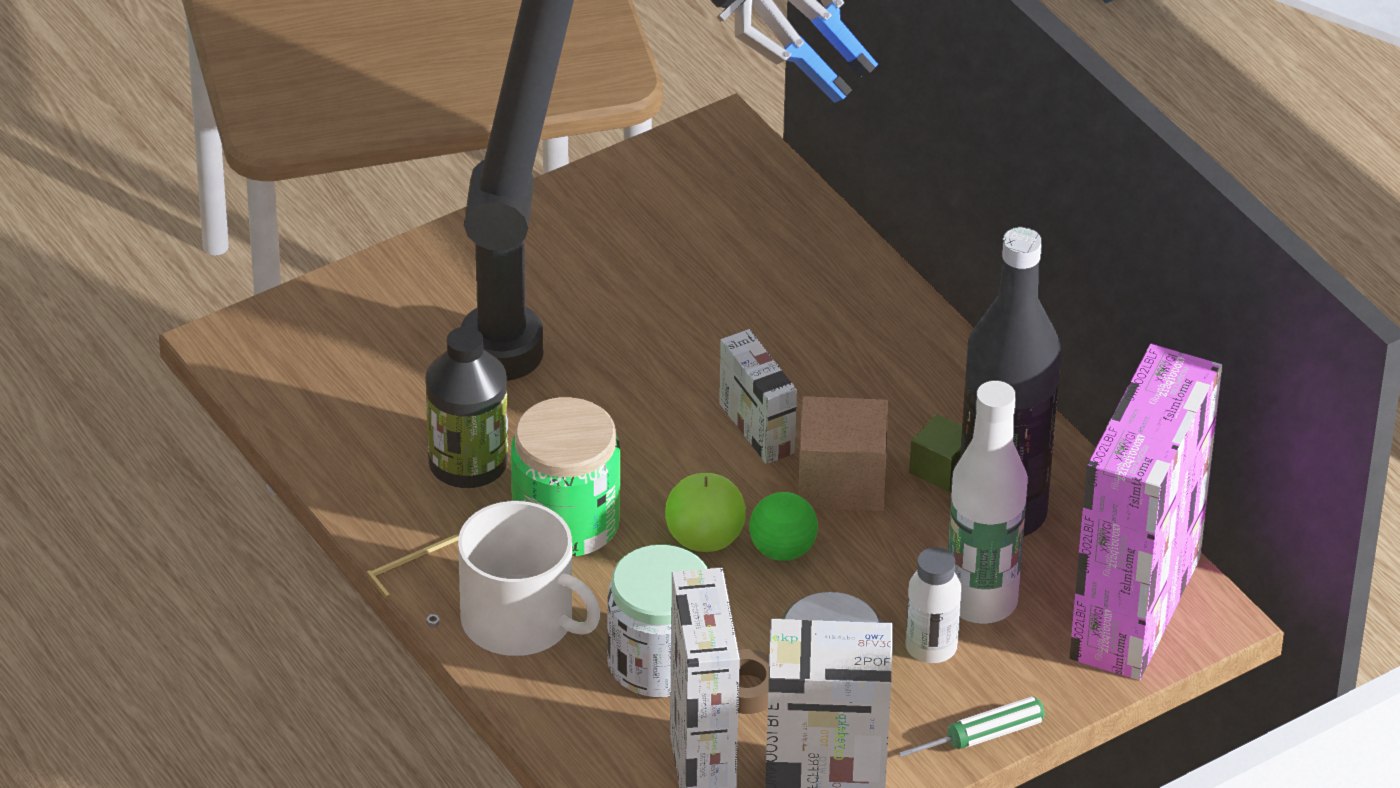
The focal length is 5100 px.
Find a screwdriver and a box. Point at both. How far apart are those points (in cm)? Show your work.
Screwdriver: at (989, 725), depth ≈ 406.0 cm
Box: at (828, 704), depth ≈ 391.5 cm
Offset across the image ≈ 13.4 cm
Depth offset = 406.0 - 391.5 = 14.5 cm
Total distance = √(offset across the image² + depth offset²) = √(13.4² + 14.5²) = 19.7 cm
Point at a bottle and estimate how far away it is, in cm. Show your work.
Location: (466, 412)
Opposite edges: (426, 408), (506, 406)
Size in pixels = √((506 - 426)² + (408 - 406)²) = 80 px
Actual size ≈ 6.6 cm
Distance from the camera = focal length · actual size / size in pixels = 5100 · 6.6 / 80 = 420.8 cm
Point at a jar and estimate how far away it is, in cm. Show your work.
Location: (570, 468)
Opposite edges: (511, 477), (619, 477)
Size in pixels = 619 - 511 = 108 px
Actual size ≈ 8.8 cm
Distance from the camera = focal length · actual size / size in pixels = 5100 · 8.8 / 108 = 415.6 cm
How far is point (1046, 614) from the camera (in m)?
4.177
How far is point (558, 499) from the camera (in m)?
4.164
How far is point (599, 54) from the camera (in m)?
5.084
